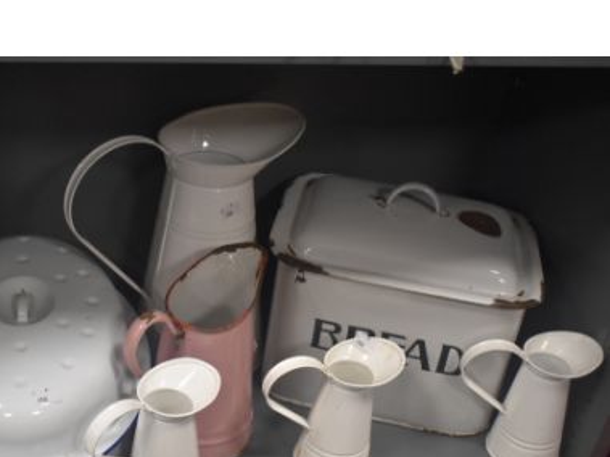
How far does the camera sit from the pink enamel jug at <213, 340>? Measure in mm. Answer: 1362 millimetres
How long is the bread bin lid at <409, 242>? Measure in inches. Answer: 12 inches
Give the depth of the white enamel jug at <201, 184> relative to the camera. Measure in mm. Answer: 1406 millimetres
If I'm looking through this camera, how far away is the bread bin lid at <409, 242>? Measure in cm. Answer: 144 centimetres
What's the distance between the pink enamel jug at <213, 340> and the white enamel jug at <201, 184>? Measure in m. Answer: 0.18 metres
